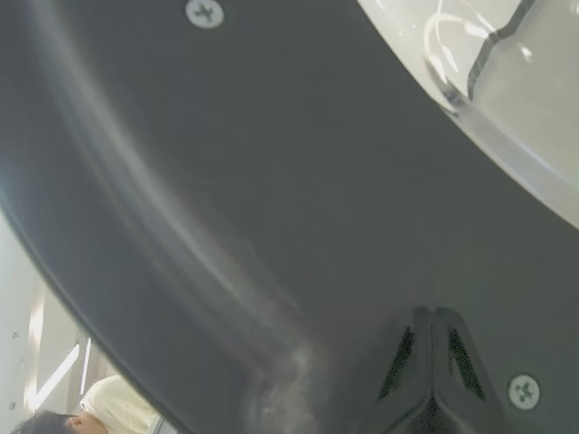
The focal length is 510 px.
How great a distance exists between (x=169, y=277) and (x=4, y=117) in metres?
0.039

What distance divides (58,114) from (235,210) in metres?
0.035

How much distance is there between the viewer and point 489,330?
0.093 meters

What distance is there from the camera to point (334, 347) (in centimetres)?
9.0

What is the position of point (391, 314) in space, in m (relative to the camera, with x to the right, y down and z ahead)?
(0.019, 0.018, 0.093)

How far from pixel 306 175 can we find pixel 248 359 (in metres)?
0.036

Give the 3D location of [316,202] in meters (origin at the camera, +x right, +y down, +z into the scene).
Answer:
(0.005, -0.003, 0.099)

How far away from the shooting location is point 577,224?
0.349 ft

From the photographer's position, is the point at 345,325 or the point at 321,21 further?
the point at 321,21

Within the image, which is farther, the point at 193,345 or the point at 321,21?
the point at 321,21

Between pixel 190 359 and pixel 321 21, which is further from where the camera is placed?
pixel 321 21

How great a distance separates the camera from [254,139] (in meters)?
0.102

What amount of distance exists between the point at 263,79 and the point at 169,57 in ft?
0.057

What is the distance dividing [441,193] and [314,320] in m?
0.037

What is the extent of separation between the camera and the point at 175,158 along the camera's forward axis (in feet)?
0.328

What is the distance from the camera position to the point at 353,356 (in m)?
0.090

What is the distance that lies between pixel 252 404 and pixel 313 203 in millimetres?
37

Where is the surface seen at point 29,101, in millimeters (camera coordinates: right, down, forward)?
(-44, -20, 101)

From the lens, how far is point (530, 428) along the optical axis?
0.089 meters

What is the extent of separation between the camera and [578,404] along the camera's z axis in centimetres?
9.0

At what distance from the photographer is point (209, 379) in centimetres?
8.9
